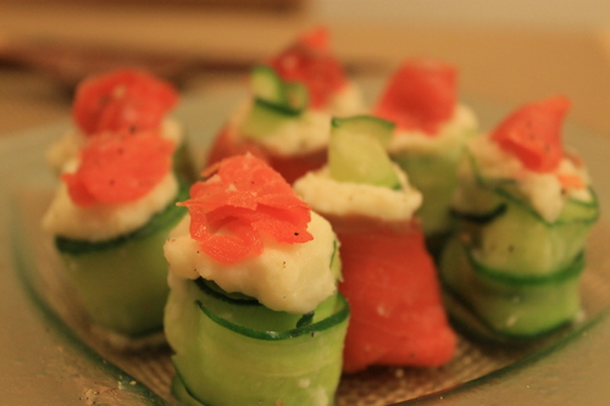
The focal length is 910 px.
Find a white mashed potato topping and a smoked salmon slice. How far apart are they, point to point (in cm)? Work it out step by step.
White mashed potato topping: pixel (264, 271), depth: about 16.7 cm
Smoked salmon slice: pixel (244, 210), depth: about 17.1 cm
Difference across the image: about 1.2 cm
Depth difference = 17.1 - 16.7 = 0.4 cm
Straight-line distance = sqrt(difference across the image^2 + depth difference^2) = sqrt(1.2^2 + 0.4^2) = 1.3 cm
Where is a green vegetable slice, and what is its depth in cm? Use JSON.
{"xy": [361, 153], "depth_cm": 19.9}
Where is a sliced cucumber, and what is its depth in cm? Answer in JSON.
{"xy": [125, 274], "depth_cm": 20.5}
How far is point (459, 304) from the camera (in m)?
0.229
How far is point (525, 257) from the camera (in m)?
0.207
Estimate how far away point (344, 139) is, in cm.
19.9
